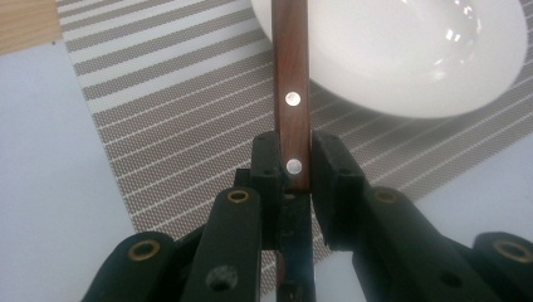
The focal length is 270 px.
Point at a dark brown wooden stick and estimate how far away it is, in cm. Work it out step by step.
Pixel: (287, 125)
Edges: (274, 96), (306, 95)
Size in the image = √((306 - 274)² + (96 - 95)²) = 32 px
True size ≈ 1.2 cm
Distance from the camera = focal length × true size / size in the image = 270 × 1.2 / 32 = 10.1 cm
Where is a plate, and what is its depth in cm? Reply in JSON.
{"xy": [416, 58], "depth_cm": 21.6}
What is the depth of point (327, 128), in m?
0.197
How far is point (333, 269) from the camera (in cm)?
16.5
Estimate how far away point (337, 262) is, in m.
0.167
